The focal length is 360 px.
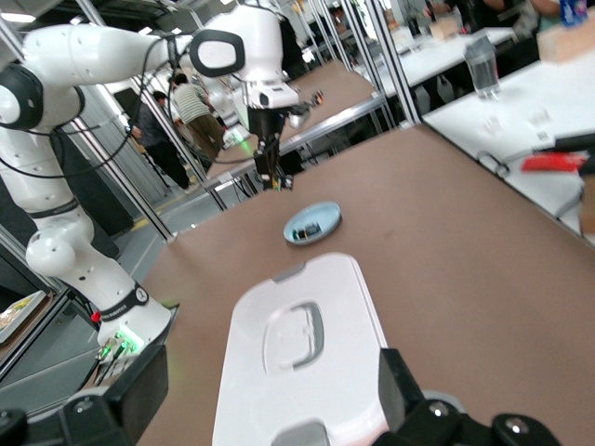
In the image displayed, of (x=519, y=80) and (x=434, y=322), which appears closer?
(x=434, y=322)

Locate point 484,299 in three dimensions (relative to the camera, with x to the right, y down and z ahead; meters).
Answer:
(0.312, 0.127, 0.604)

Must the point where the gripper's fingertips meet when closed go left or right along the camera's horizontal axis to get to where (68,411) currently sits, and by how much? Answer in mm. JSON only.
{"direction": "left", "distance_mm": 56}

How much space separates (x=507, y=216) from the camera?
0.745 metres

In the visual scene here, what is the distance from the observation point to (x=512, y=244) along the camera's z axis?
2.212 feet

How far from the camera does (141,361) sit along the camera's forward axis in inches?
5.27

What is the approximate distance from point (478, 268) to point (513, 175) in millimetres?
326

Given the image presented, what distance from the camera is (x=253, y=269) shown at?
104.5cm

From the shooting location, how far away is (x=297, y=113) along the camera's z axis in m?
0.714

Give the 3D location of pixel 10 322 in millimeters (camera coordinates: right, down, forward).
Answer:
(-1055, 359, 1300)

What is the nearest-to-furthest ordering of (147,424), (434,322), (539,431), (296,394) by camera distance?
1. (539,431)
2. (147,424)
3. (296,394)
4. (434,322)

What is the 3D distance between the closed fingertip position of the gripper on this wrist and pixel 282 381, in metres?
0.496

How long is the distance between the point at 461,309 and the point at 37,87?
85.5 centimetres

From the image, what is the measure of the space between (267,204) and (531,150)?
891 mm

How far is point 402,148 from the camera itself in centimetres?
127.0

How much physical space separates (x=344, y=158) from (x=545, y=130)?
0.689 meters

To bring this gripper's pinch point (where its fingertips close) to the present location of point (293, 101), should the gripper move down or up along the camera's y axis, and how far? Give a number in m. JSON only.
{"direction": "up", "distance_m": 0.291}

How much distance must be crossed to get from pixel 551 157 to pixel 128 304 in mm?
1099

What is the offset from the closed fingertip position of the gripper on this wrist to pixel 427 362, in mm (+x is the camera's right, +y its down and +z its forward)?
(210, 157, 395)

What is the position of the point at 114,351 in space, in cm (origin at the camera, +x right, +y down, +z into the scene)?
(-50.1, 34.5, 96.6)

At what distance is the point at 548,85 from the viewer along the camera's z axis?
3.787 feet

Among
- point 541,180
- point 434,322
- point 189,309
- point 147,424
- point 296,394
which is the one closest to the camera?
point 147,424

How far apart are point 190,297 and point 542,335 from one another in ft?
2.922

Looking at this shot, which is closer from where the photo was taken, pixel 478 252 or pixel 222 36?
pixel 222 36

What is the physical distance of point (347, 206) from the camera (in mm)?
1102

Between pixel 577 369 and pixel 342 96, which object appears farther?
pixel 342 96

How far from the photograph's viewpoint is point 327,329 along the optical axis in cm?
66.6
